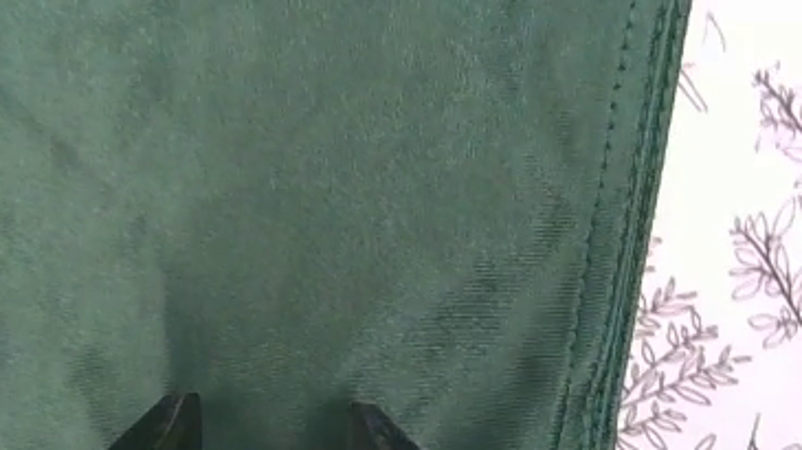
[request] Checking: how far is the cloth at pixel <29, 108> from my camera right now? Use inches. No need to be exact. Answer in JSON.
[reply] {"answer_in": 6}
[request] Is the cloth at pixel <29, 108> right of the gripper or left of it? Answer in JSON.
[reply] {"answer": "left"}
